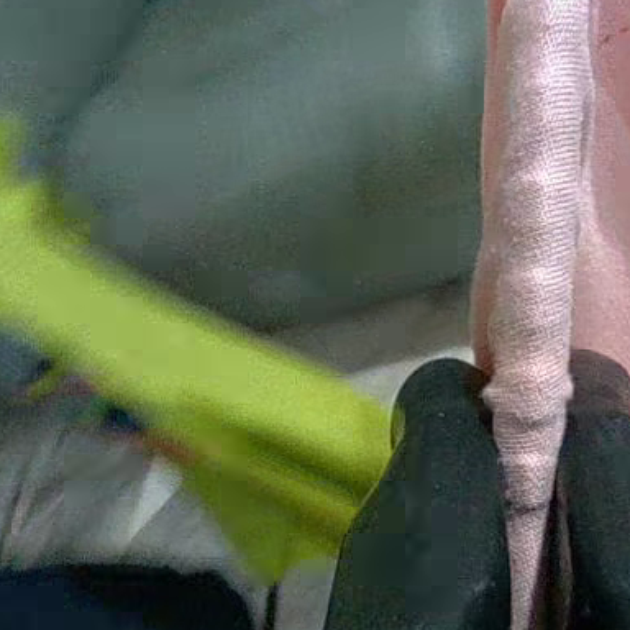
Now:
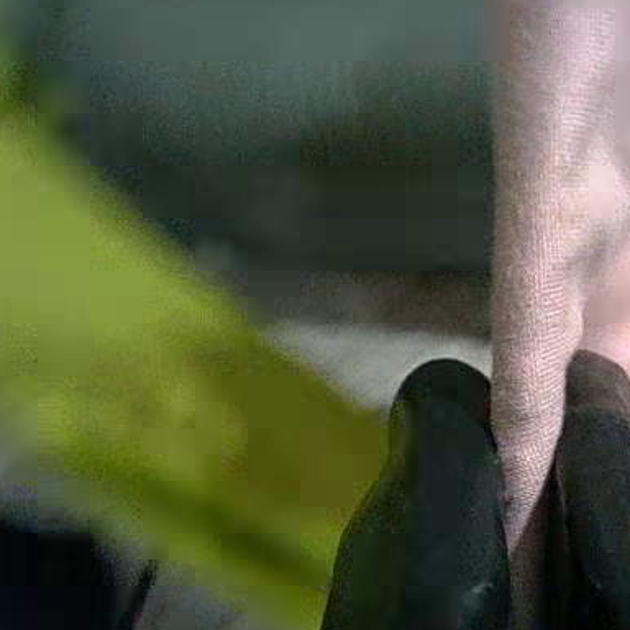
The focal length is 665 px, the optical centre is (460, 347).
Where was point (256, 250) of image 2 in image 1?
[283, 310]
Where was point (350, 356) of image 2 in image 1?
[393, 380]
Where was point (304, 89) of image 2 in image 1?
[284, 142]
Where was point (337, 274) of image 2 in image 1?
[360, 313]
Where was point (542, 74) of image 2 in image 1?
moved
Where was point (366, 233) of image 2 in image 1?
[375, 260]
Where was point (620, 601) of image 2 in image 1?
on the gripper
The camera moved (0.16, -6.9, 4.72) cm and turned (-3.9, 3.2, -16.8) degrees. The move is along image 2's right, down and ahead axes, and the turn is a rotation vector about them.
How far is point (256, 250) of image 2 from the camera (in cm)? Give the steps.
Match in image 1: (283, 310)
Lens distortion: small
Corrected for the turn = (283, 310) rotated by (3.9, -3.2, 16.8) degrees = (267, 208)
Disparity in y = 208 − 250 = -42 px
Pixels from centre = 208 − 347 = -139 px
Depth = (focal length × move down − pixels from centre × move ahead) / disparity = (665 × (-6.9) − (-139) × 4.72) / (-42) = (-4588.5 − (-656.08)) / (-42) = -3932.42 / (-42) = 93.6 cm
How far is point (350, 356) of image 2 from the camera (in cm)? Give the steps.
Match in image 1: (393, 380)
Lens distortion: small
Corrected for the turn = (393, 380) rotated by (3.9, -3.2, 16.8) degrees = (356, 309)
Disparity in y = 309 − 356 = -47 px
Pixels from centre = 309 − 347 = -38 px
Depth = (focal length × move down − pixels from centre × move ahead) / disparity = (665 × (-6.9) − (-38) × 4.72) / (-47) = (-4588.5 − (-179.36)) / (-47) = -4409.14 / (-47) = 93.8 cm
